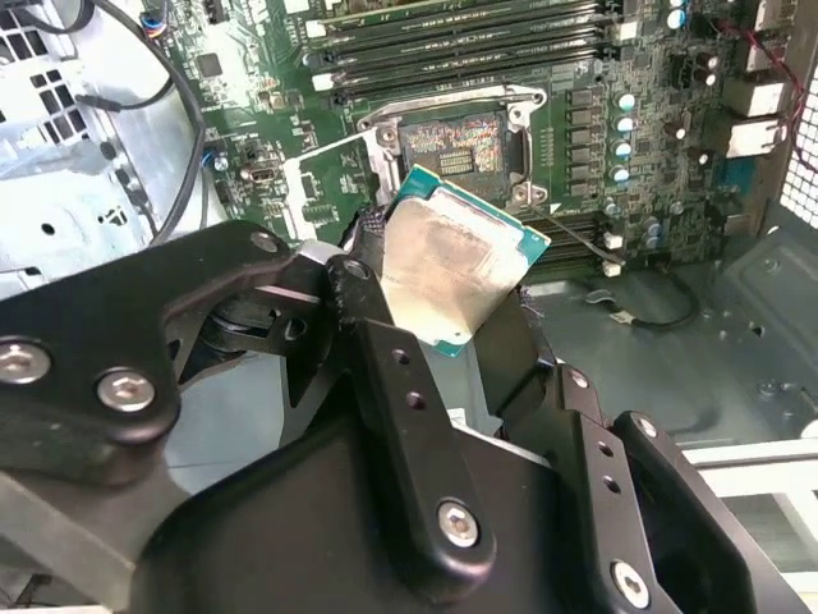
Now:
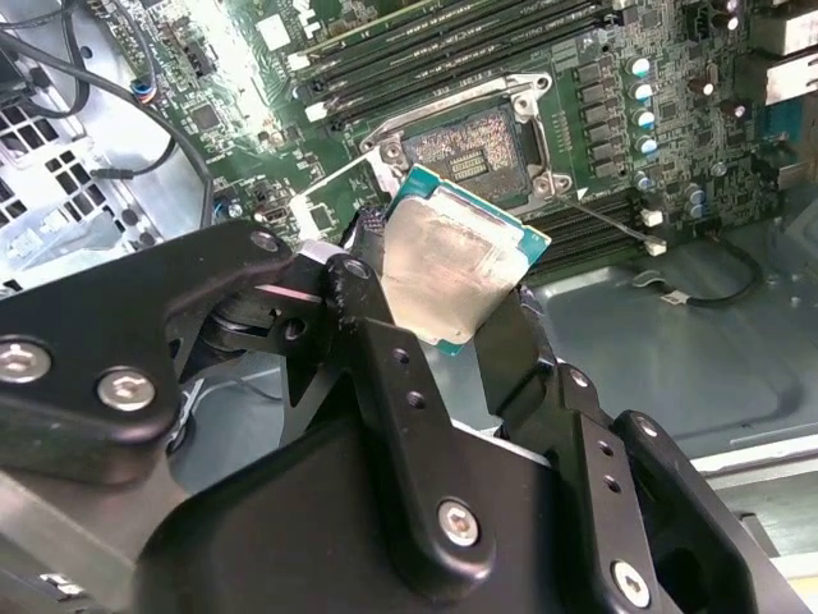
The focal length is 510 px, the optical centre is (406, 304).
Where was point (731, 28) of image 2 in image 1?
[708, 84]
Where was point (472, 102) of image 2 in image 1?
[470, 103]
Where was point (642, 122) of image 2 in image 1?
[619, 152]
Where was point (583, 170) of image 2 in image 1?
[559, 187]
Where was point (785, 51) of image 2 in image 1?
[749, 113]
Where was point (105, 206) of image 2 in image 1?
[84, 134]
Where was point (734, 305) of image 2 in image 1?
[672, 331]
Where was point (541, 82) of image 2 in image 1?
[537, 97]
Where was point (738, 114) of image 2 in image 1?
[701, 161]
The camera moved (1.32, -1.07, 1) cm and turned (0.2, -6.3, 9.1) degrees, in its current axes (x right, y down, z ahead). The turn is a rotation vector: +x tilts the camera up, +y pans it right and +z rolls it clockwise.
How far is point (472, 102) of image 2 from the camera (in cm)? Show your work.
Same point in image 1: (470, 103)
Lens distortion: small
With the camera's turn undone = (470, 103) rotated by (-0.2, 6.3, -9.1) degrees = (494, 90)
Parallax in x = 494 - 472 = 22 px
Pixels from centre = 494 - 406 = 88 px
Depth = (focal length · move right - pixels from centre · move ahead) / parallax = (510 · 1.32 - 88 · 1) / 22 = (673.2 - 88) / 22 = 585.2 / 22 = 26.6 cm
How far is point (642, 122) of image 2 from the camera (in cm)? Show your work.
Same point in image 1: (619, 152)
Lens distortion: small
With the camera's turn undone = (619, 152) rotated by (-0.2, 6.3, -9.1) degrees = (659, 108)
Parallax in x = 659 - 642 = 17 px
Pixels from centre = 659 - 406 = 253 px
Depth = (focal length · move right - pixels from centre · move ahead) / parallax = (510 · 1.32 - 253 · 1) / 17 = (673.2 - 253) / 17 = 420.2 / 17 = 24.7 cm
